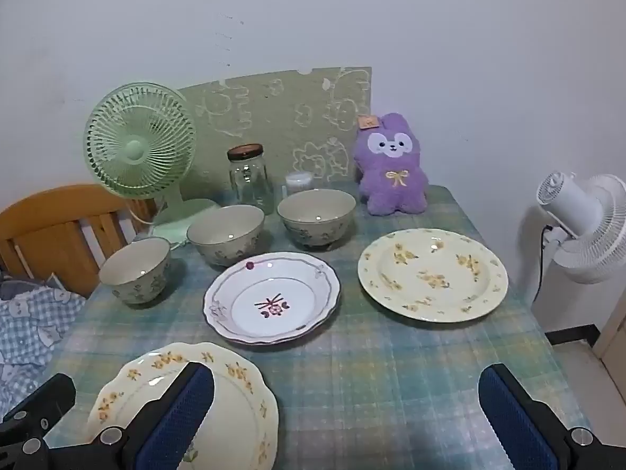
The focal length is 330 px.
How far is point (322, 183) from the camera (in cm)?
74.6
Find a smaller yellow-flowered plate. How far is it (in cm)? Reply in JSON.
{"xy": [431, 275], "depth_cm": 46.5}
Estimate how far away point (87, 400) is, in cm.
29.4
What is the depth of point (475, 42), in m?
0.547
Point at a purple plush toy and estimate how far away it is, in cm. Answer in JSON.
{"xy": [387, 153], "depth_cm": 60.2}
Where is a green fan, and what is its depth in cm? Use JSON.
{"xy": [140, 131], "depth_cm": 41.5}
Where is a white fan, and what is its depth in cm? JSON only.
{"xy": [596, 213], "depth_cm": 58.3}
